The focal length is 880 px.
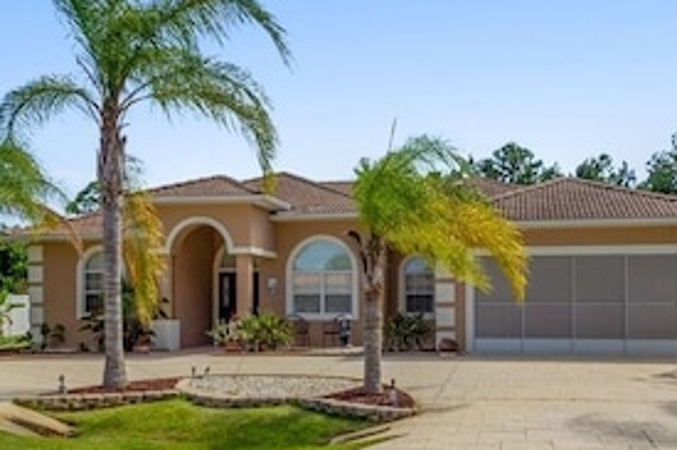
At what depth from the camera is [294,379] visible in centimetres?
1653

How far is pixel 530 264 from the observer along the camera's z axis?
77.2 feet

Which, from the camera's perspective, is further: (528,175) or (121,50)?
(528,175)

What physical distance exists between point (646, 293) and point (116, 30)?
1511 centimetres

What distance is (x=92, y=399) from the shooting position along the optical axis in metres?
13.9

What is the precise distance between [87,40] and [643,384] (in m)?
11.6

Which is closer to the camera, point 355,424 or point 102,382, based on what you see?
point 355,424

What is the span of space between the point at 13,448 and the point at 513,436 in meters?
6.19

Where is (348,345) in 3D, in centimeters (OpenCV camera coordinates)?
(31, 348, 2523)

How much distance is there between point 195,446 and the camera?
11354mm

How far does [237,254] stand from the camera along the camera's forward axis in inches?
975

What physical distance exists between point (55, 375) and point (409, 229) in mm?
9234

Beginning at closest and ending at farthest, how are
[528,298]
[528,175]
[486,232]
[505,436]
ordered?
1. [505,436]
2. [486,232]
3. [528,298]
4. [528,175]

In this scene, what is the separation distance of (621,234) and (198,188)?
39.4ft

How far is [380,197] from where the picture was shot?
13439mm

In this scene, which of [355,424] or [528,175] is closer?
[355,424]

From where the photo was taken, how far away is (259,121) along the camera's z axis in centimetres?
1518

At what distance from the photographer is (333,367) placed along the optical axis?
19.6m

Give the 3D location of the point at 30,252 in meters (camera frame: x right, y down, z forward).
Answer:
(-9.21, 0.84, 26.99)

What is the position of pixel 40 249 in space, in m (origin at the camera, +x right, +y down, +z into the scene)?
(-8.86, 0.76, 26.82)

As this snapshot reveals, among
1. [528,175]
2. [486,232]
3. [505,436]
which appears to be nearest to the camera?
[505,436]

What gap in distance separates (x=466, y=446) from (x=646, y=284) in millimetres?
13934

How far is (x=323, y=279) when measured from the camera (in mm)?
26027
